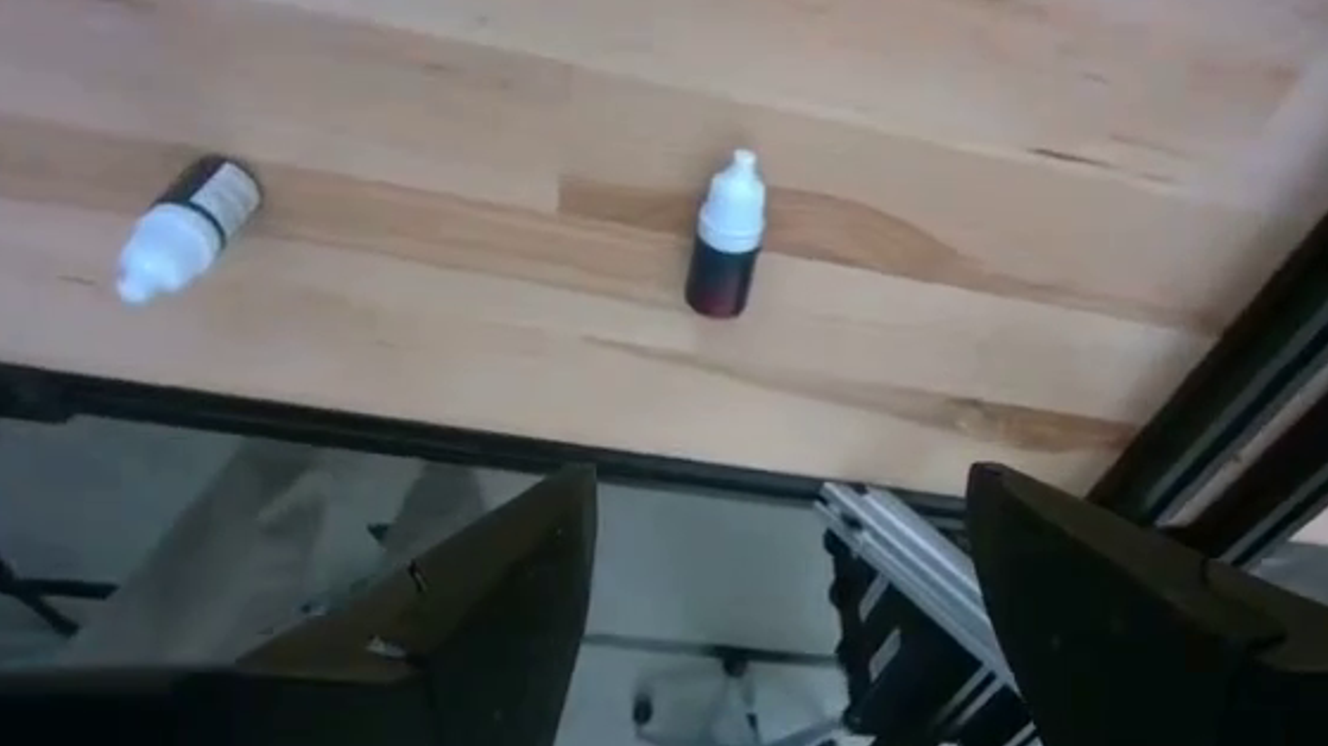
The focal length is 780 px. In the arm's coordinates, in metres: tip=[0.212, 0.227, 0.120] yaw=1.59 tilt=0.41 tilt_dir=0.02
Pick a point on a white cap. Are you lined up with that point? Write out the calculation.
White cap: at (732, 219)
Spot straight below the gripper: (767, 104)
Offset right in the picture ~ -0.009 m
Offset up in the picture ~ -0.024 m
Picture right, in the arm's axes = (cos(yaw), sin(yaw)) = (cos(1.59), sin(1.59)) = (-0.019, 1.000)
Picture up, in the arm's axes = (-sin(yaw), cos(yaw)) = (-1.000, -0.019)
Move = offset right * picture right + offset up * picture up = -0.009 * (-0.019, 1.000) + (-0.024) * (-1.000, -0.019) = (0.024, -0.009) m
Target = tip + move = (0.212, 0.227) + (0.024, -0.009) = (0.236, 0.218) m
Distance to move = sqrt(0.024**2 + (-0.009)**2) = 0.026 m
Lined up (within 0.02 m)? 0.026 >= 0.02, so no
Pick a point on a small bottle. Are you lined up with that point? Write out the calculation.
Small bottle: at (203, 207)
Spot straight below the gripper: (767, 104)
Offset right in the picture ~ -0.143 m
Offset up in the picture ~ -0.015 m
Picture right, in the arm's axes = (cos(yaw), sin(yaw)) = (cos(1.59), sin(1.59)) = (-0.019, 1.000)
Picture up, in the arm's axes = (-sin(yaw), cos(yaw)) = (-1.000, -0.019)
Move = offset right * picture right + offset up * picture up = -0.143 * (-0.019, 1.000) + (-0.015) * (-1.000, -0.019) = (0.018, -0.143) m
Target = tip + move = (0.212, 0.227) + (0.018, -0.143) = (0.230, 0.084) m
Distance to move = sqrt(0.018**2 + (-0.143)**2) = 0.144 m
Lined up (within 0.02 m)? 0.144 >= 0.02, so no
